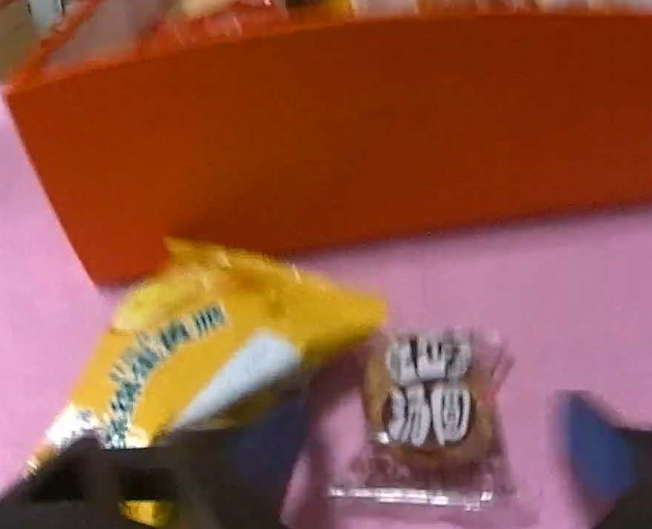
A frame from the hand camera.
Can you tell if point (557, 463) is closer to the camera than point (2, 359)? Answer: yes
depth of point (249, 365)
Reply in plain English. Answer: The z-distance from the camera to point (249, 365) is 16.1cm.
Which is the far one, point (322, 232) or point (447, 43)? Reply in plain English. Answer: Looking at point (322, 232) and point (447, 43), the one further back is point (322, 232).
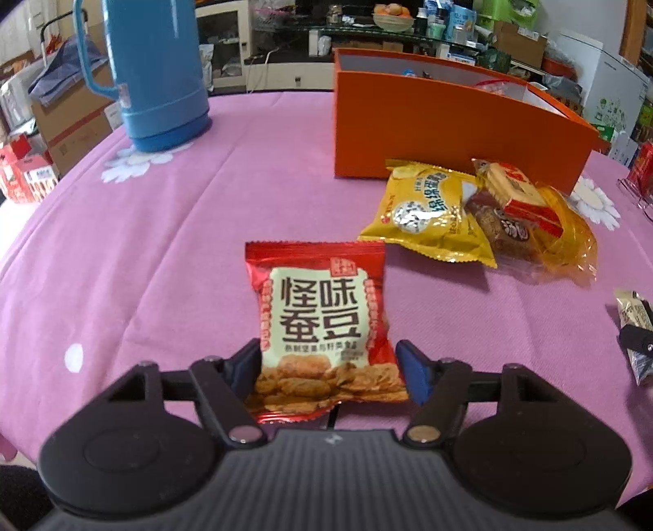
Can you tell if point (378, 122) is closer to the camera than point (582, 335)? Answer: no
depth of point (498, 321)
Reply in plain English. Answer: The z-distance from the camera to point (498, 321) is 17.9cm.
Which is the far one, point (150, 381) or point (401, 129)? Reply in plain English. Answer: Looking at point (150, 381) and point (401, 129), the one further back is point (401, 129).
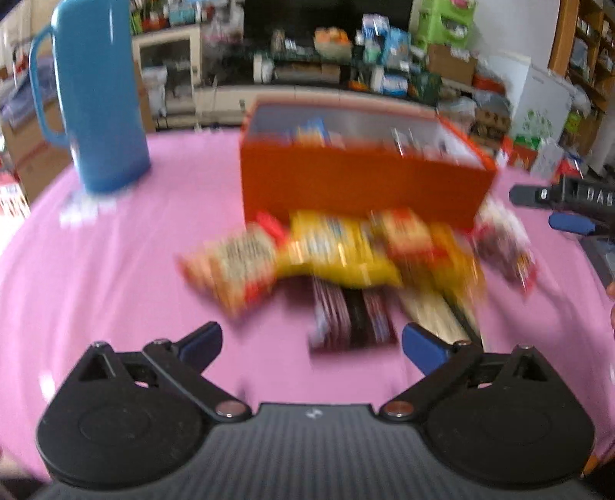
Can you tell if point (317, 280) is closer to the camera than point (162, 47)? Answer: yes
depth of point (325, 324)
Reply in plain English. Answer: The z-distance from the camera to point (325, 324) is 19.8cm.
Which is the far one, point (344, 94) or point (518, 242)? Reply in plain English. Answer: Looking at point (344, 94) and point (518, 242), the one further back is point (344, 94).
